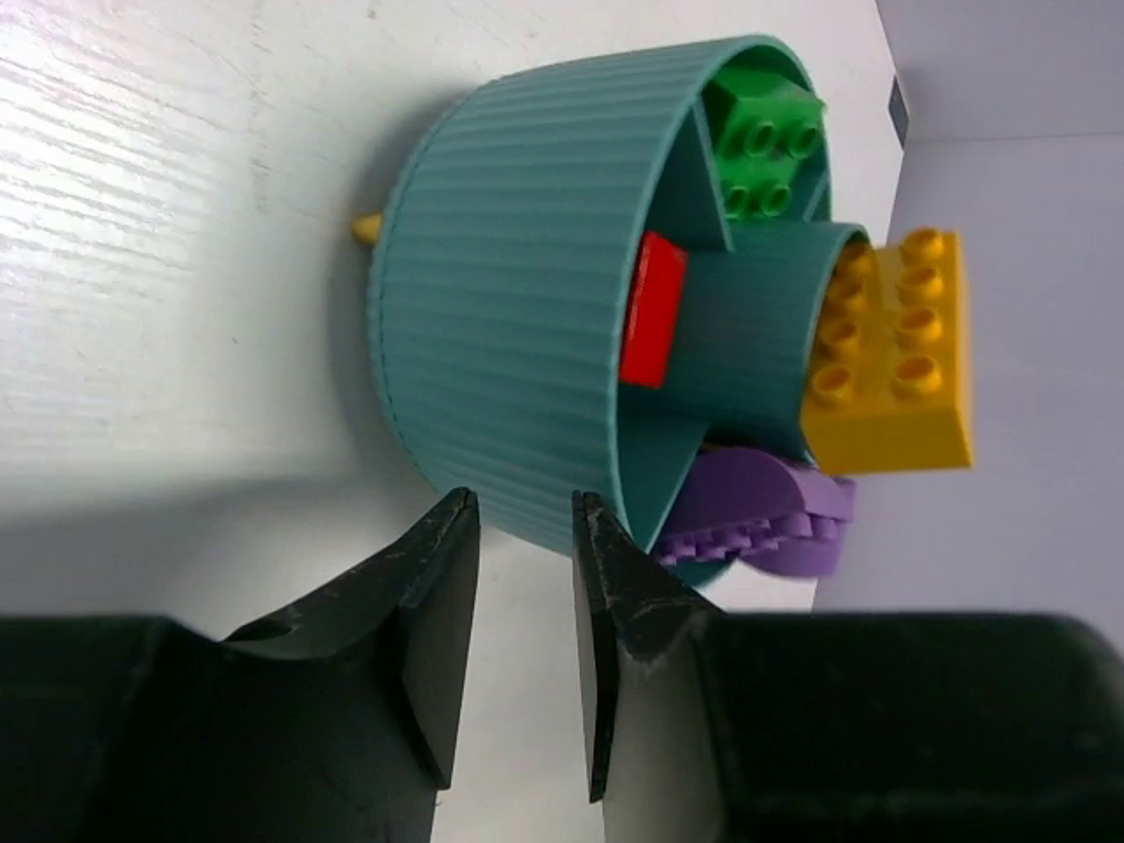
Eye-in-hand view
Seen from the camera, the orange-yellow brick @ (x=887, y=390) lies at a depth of 6 in.
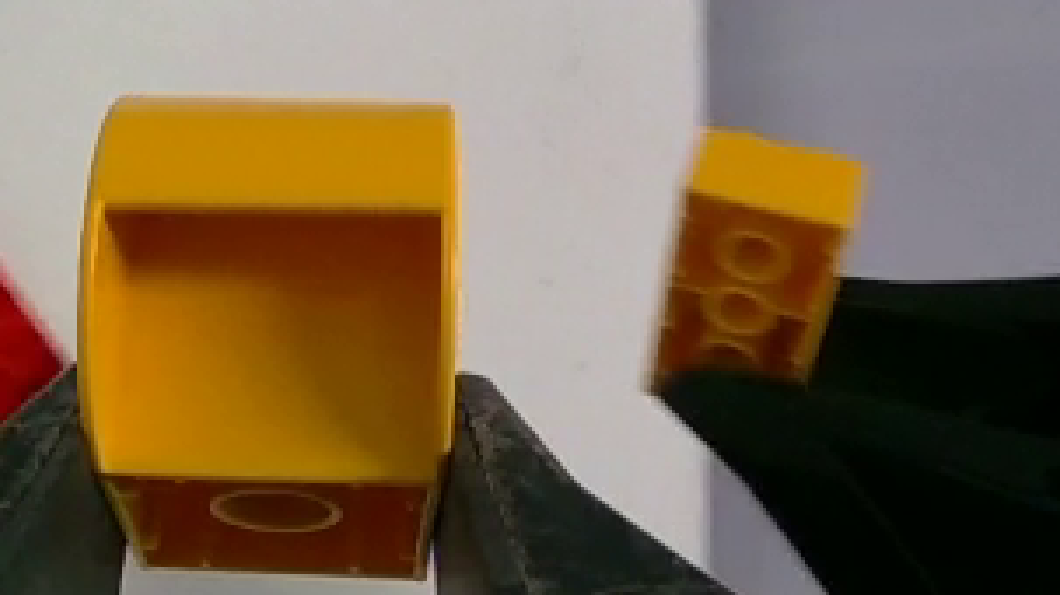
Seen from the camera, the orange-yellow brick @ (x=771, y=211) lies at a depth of 10 in.
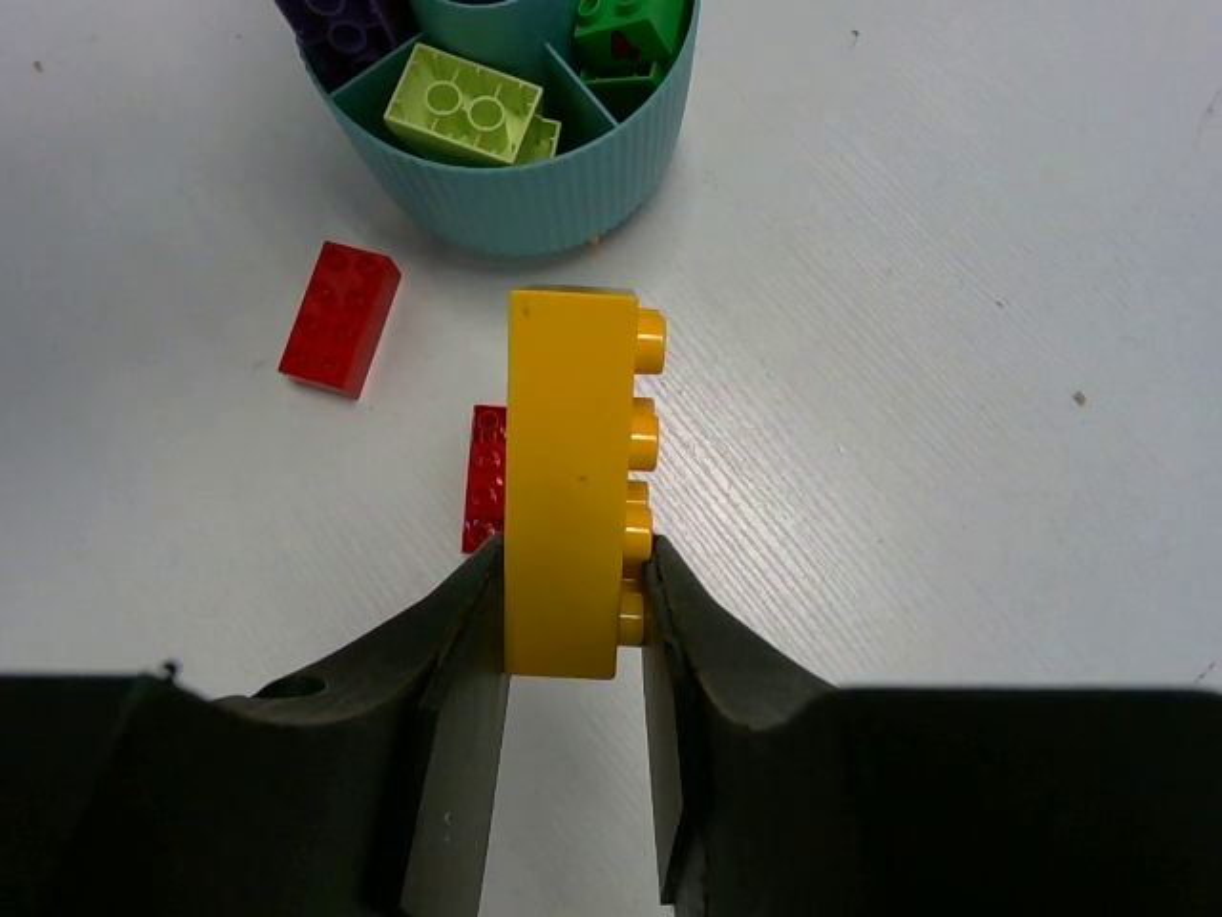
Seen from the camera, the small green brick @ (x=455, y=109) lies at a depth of 10 in.
